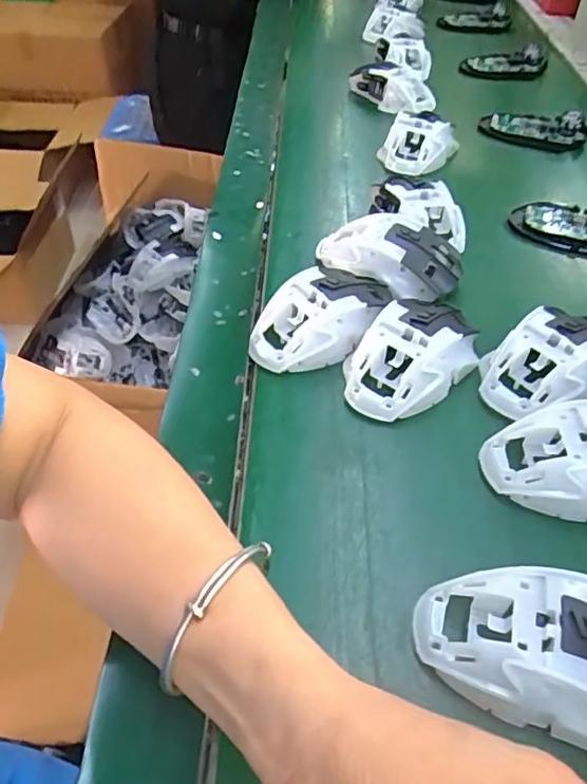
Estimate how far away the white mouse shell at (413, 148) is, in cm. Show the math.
Edges: (378, 150), (458, 149)
Physical size ≈ 8.2 cm
Apparent size = sqrt((458 - 378)^2 + (150 - 149)^2) = 80 px
Focal length ≈ 600 px
Distance from the camera = focal length * physical size / apparent size = 600 * 8.2 / 80 = 61.5 cm
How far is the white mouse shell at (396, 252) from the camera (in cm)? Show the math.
Edges: (334, 231), (457, 286)
Physical size ≈ 10.8 cm
Apparent size = sqrt((457 - 334)^2 + (286 - 231)^2) = 135 px
Distance from the camera = focal length * physical size / apparent size = 600 * 10.8 / 135 = 48.0 cm
